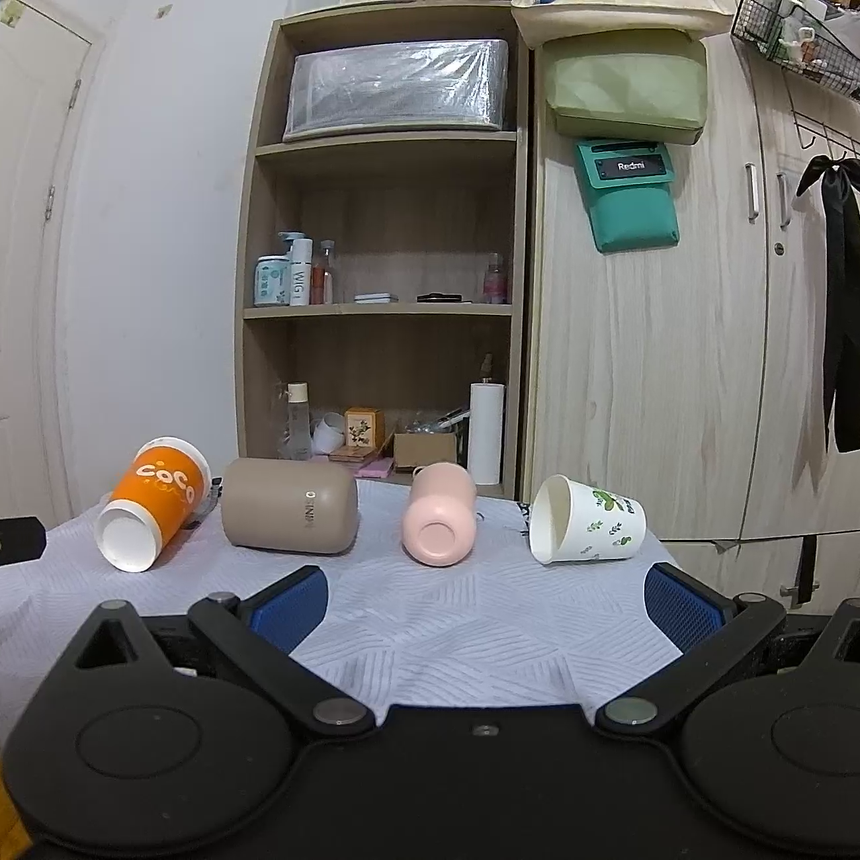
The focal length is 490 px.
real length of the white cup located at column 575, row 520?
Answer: I'd guess 0.097m.
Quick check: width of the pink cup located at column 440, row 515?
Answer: That'd be about 0.053m.
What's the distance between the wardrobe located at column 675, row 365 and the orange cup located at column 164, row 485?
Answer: About 0.677m.
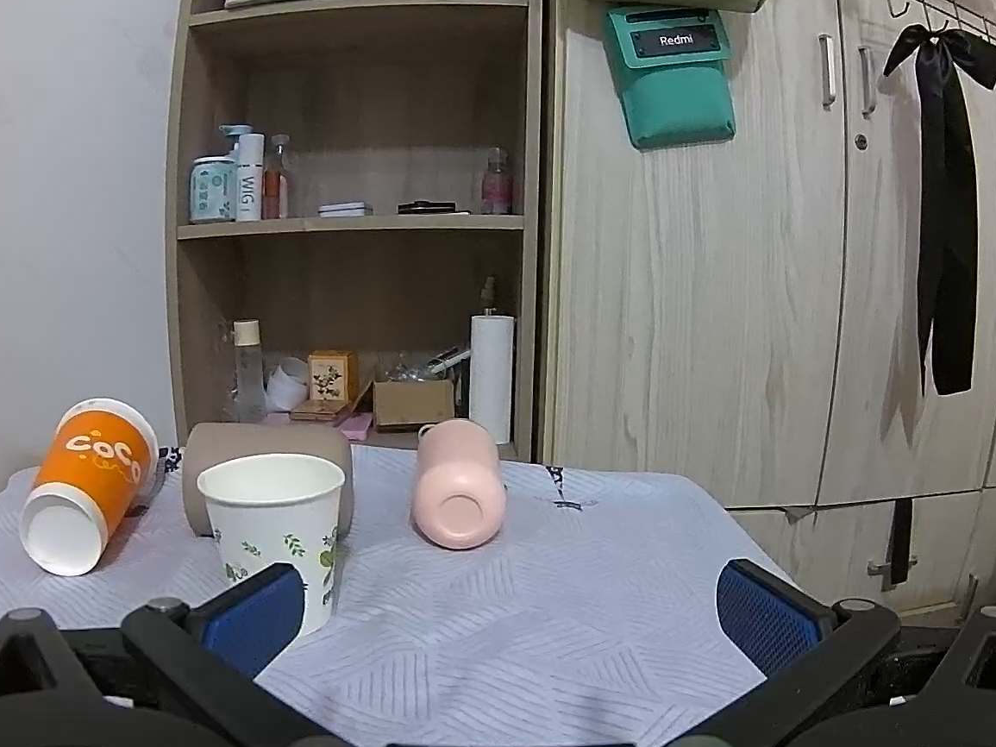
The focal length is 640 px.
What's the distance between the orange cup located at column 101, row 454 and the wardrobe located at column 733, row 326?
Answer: About 0.678m.
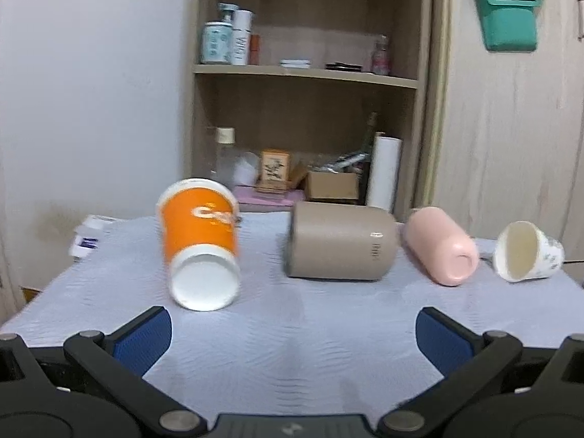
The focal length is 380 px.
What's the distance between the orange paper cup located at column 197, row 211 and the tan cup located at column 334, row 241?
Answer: About 0.129m.
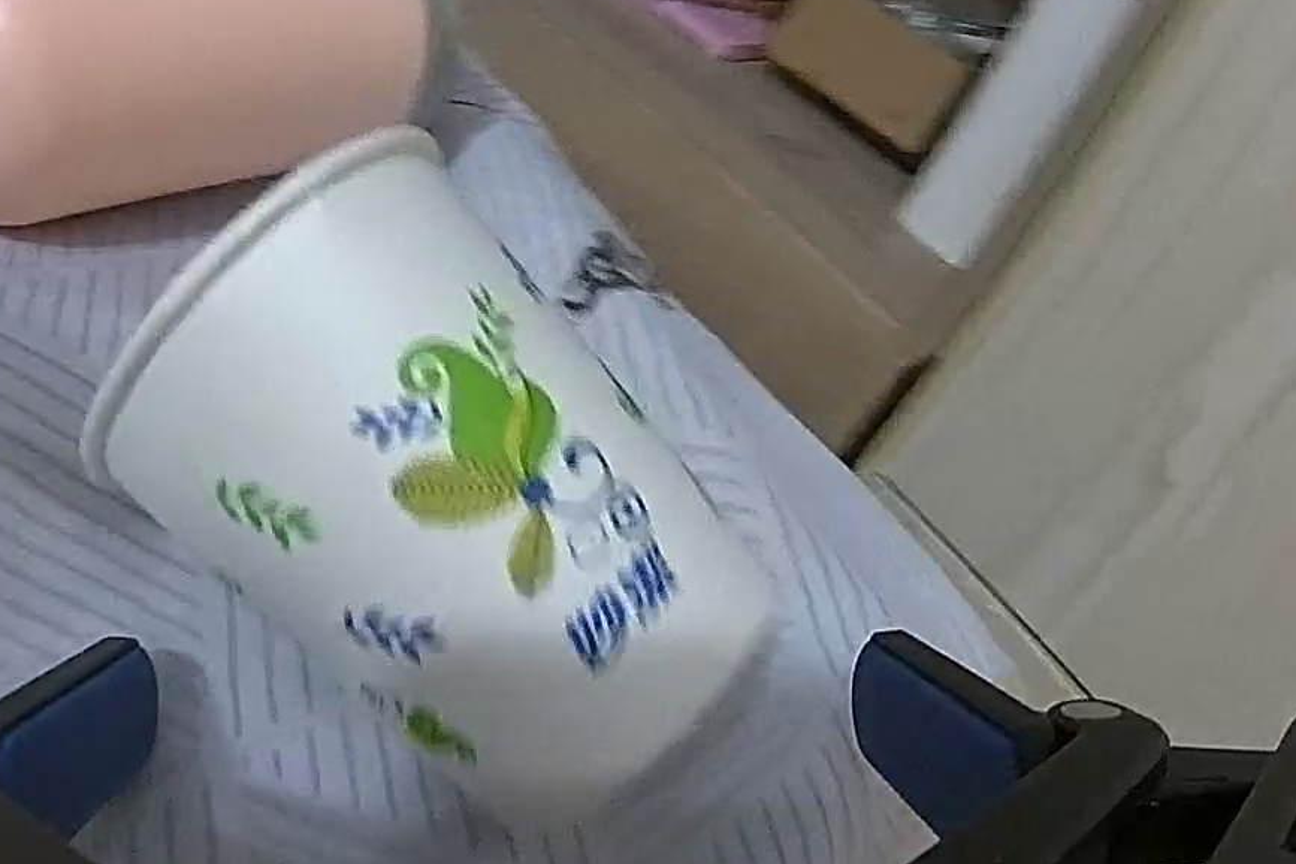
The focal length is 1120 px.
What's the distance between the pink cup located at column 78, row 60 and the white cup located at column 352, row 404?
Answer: About 0.098m.
